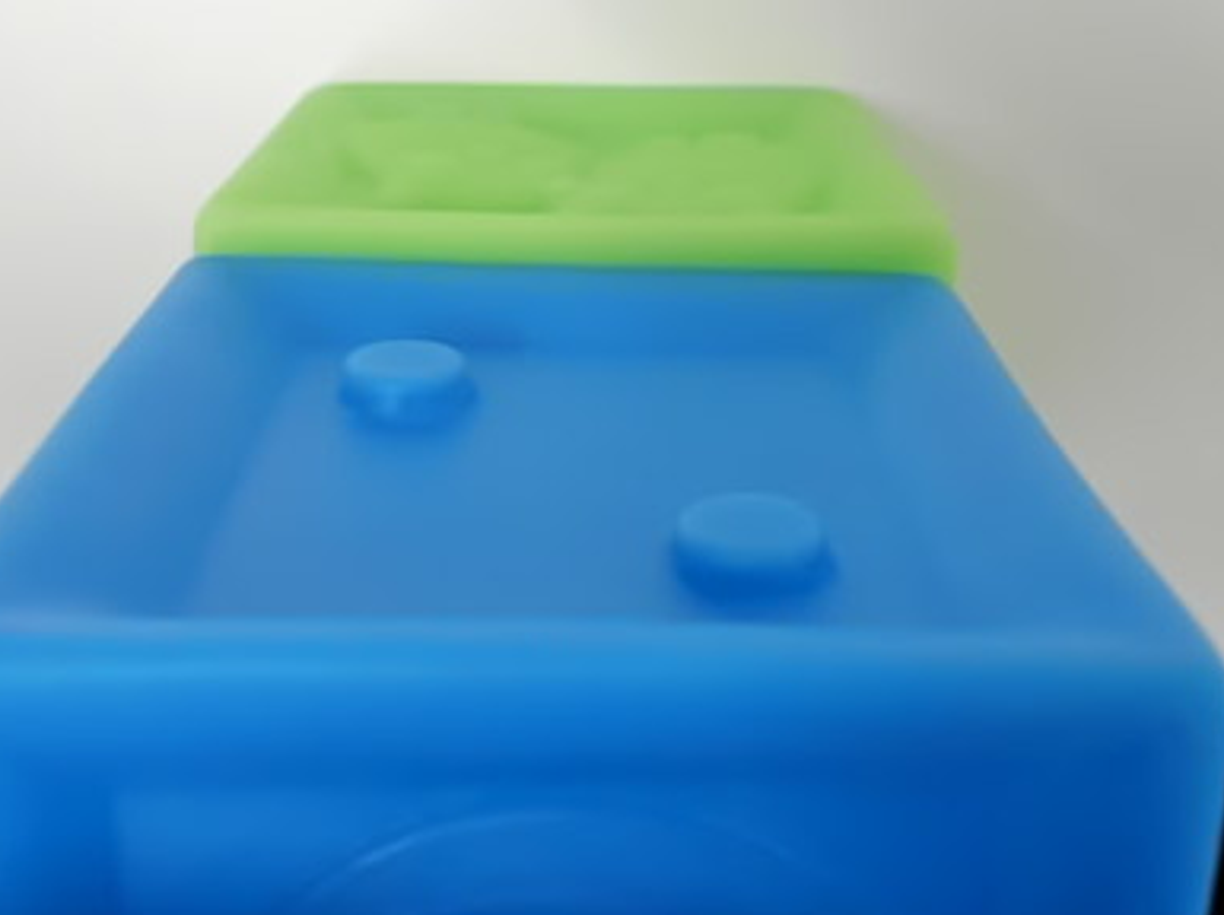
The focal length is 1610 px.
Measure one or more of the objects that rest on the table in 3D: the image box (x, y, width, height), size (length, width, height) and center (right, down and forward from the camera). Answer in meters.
green plastic block: [197, 83, 757, 197]; [0.052, 0.006, 0.051]; [-0.002, -0.026, 0.134] m

